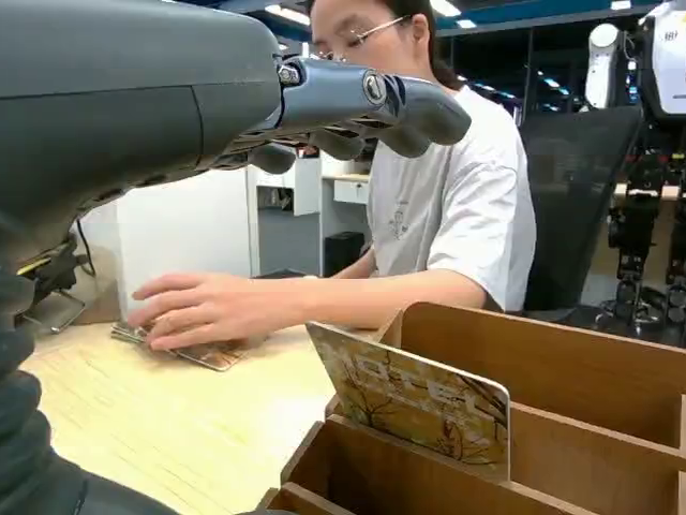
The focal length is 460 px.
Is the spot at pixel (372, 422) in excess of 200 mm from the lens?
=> nope
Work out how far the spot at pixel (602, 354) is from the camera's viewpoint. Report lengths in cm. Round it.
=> 15
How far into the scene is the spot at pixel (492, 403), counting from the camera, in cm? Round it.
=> 10
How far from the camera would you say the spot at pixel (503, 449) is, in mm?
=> 112
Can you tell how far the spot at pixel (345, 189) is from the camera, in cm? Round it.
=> 280
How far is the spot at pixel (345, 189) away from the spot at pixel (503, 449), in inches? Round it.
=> 108
